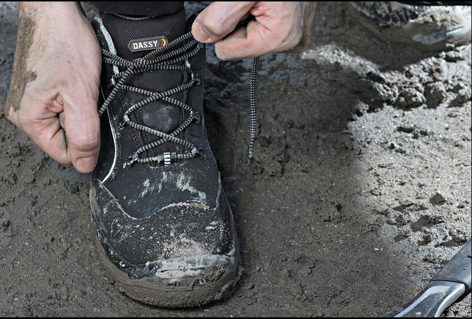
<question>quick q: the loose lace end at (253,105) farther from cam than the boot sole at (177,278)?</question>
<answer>Yes.</answer>
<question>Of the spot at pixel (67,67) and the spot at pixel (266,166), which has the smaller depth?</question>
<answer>The spot at pixel (67,67).</answer>
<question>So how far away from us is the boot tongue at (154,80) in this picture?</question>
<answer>61.7 centimeters.</answer>
